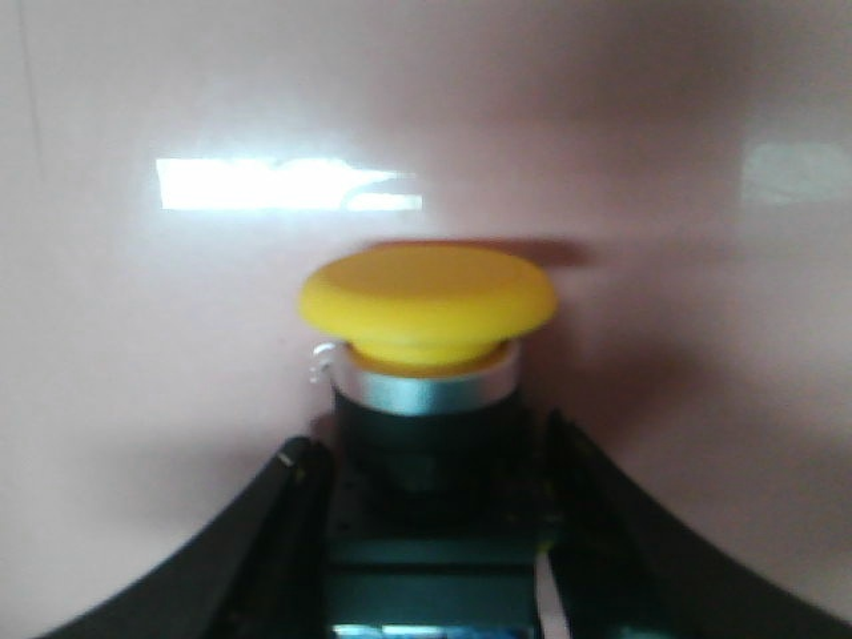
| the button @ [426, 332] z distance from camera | 0.091 m |
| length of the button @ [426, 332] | 0.040 m |
